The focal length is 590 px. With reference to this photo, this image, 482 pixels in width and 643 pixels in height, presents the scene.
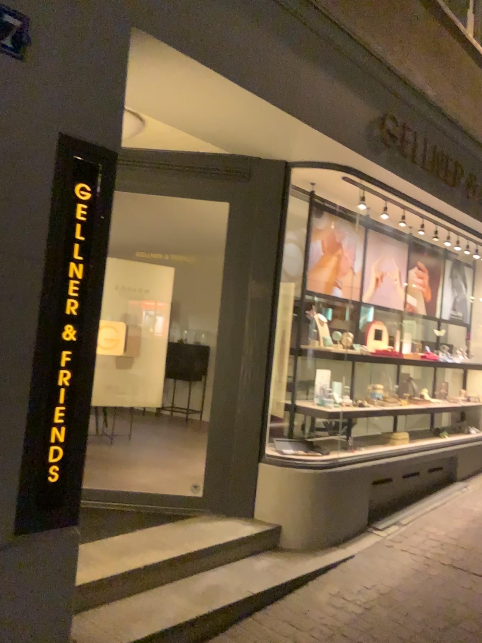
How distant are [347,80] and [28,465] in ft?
9.06

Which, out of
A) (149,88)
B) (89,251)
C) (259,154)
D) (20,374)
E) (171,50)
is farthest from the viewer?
(259,154)

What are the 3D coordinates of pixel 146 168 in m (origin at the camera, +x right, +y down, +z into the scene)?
(-0.62, -1.00, 3.84)

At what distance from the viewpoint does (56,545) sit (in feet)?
7.12

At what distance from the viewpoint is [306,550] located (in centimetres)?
367

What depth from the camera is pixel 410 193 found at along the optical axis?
4.30 metres

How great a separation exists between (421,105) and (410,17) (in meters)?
0.63

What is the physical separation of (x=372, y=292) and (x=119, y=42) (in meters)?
3.13

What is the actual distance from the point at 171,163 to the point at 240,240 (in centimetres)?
67

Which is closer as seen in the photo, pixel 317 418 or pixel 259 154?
pixel 259 154

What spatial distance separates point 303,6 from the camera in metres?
3.11

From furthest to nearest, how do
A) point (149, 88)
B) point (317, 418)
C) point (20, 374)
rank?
point (317, 418) → point (149, 88) → point (20, 374)

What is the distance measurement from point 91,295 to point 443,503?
3640 mm

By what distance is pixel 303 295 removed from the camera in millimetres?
4226

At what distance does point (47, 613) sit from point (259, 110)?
2.45 metres

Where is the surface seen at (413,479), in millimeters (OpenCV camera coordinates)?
(1392, 1272, 4783)

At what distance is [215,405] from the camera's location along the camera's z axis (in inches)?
151

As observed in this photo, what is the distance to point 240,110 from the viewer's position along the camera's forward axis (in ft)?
10.0

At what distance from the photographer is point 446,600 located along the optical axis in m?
3.21

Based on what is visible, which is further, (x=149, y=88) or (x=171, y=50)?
(x=149, y=88)

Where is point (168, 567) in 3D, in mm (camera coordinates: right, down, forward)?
(-372, 1267, 3084)

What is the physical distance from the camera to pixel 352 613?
9.96 ft

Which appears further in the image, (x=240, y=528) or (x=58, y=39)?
(x=240, y=528)
